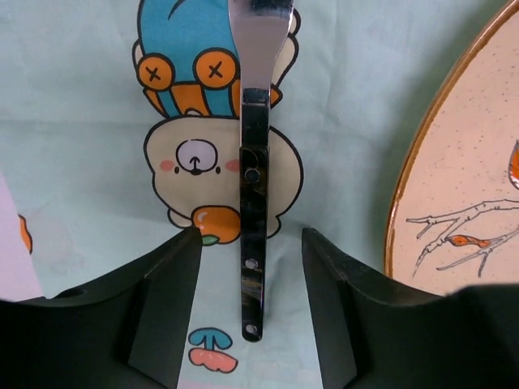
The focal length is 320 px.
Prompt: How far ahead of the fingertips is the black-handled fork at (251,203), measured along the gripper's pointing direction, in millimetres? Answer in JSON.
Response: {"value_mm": 6}

